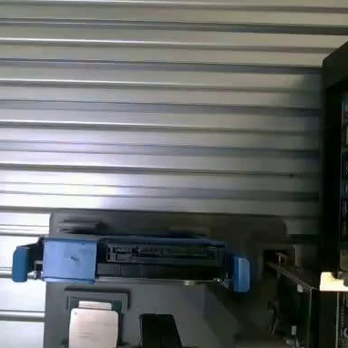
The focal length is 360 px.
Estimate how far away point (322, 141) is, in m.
0.315
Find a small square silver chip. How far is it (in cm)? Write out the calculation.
Location: (94, 328)
Edges: (70, 328), (118, 331)
Span in pixels = √((118 - 70)² + (331 - 328)²) = 48 px
Physical span ≈ 4.1 cm
Depth = focal length · physical span / span in pixels = 360 · 4.1 / 48 = 30.7 cm
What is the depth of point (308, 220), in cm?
32.6
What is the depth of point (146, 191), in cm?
33.0
